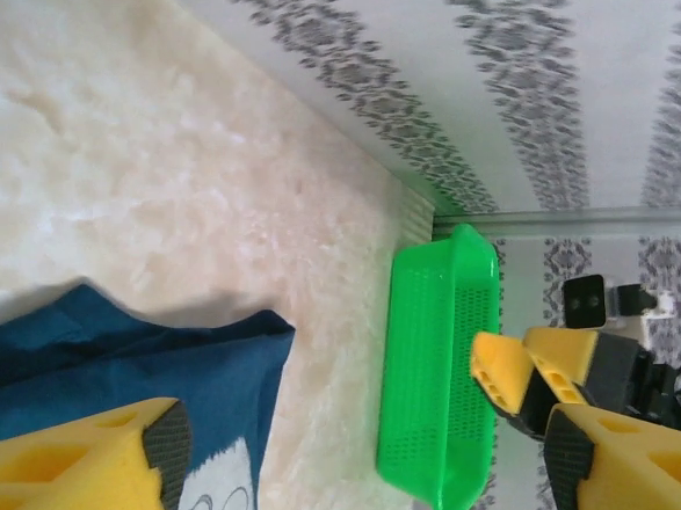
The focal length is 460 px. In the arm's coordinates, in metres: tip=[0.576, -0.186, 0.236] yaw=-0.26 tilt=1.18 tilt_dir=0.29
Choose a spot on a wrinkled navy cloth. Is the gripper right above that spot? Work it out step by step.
Wrinkled navy cloth: at (78, 358)
Spot straight below the gripper: left of the picture
Error right in the picture ~ 0.067 m
Error up in the picture ~ -0.013 m
Picture right, in the arm's axes = (cos(yaw), sin(yaw)) = (cos(-0.26), sin(-0.26)) = (0.966, -0.257)
Picture up, in the arm's axes = (-sin(yaw), cos(yaw)) = (0.257, 0.966)
Move = error right * picture right + error up * picture up = 0.067 * (0.966, -0.257) + (-0.013) * (0.257, 0.966) = (0.061, -0.030) m
Target = tip + move = (0.576, -0.186) + (0.061, -0.030) = (0.637, -0.216) m
Length of the move = sqrt(0.061**2 + (-0.030)**2) = 0.068 m
Lined up (within 0.02 m)? 0.068 >= 0.02, so no
